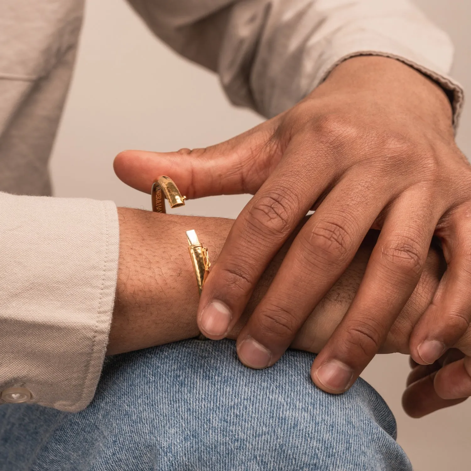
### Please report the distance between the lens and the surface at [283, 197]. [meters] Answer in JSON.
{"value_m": 0.288}

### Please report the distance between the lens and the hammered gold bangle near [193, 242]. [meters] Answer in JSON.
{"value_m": 0.282}

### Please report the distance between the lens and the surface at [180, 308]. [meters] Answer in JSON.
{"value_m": 0.288}

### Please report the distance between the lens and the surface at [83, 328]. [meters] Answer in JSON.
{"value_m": 0.262}

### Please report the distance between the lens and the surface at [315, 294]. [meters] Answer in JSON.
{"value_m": 0.281}

